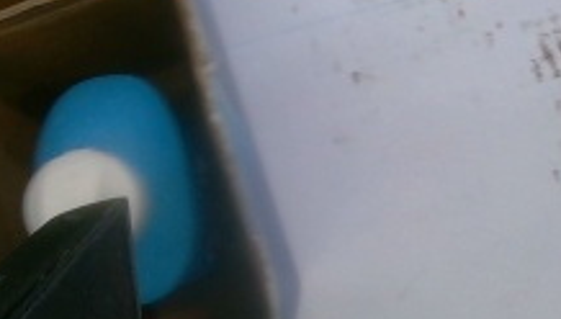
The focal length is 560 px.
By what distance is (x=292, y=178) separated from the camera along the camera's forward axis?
35.6cm

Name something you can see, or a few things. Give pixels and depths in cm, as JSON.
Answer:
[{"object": "white cap", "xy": [75, 189], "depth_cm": 16.2}, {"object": "cardboard divider", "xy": [42, 16], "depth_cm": 21.0}, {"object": "blue bottle", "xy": [119, 181], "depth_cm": 16.9}]

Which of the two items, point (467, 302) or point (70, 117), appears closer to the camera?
point (70, 117)

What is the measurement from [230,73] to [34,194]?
0.692 ft

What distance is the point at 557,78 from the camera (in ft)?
1.156

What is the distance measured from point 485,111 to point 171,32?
0.201 metres

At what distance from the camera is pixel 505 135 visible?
0.352 metres

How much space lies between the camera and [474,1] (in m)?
0.357

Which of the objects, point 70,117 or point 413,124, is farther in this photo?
point 413,124

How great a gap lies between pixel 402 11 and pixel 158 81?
159 mm

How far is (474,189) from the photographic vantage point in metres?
0.351

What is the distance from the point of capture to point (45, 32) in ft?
0.737

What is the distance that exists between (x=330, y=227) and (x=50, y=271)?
288 millimetres

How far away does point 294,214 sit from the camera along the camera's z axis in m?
0.355

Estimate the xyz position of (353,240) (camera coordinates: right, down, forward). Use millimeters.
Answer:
(47, 52, 353)

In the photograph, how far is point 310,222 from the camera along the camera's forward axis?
1.163 ft

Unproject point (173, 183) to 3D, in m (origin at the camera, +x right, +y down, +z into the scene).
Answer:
(-0.036, 0.008, 0.191)

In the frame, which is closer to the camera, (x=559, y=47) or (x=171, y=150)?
(x=171, y=150)
